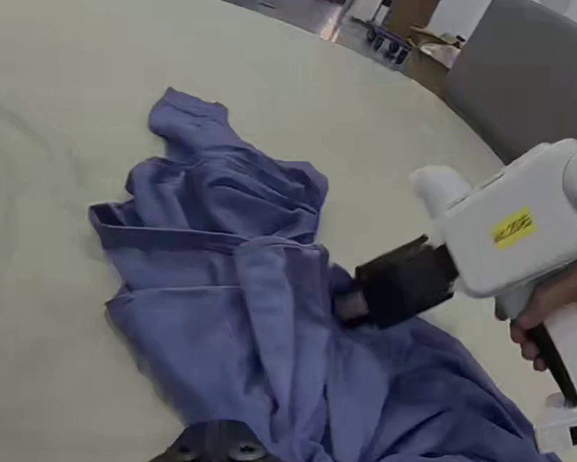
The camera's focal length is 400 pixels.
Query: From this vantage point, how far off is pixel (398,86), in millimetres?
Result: approximately 1182 mm
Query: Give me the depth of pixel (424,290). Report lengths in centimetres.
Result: approximately 26.5 cm
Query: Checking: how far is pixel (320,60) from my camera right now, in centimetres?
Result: approximately 97.8 cm
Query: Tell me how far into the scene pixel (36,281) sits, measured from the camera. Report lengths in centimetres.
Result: approximately 22.0 cm
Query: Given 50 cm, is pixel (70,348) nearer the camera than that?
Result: yes
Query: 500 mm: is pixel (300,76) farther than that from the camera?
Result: yes
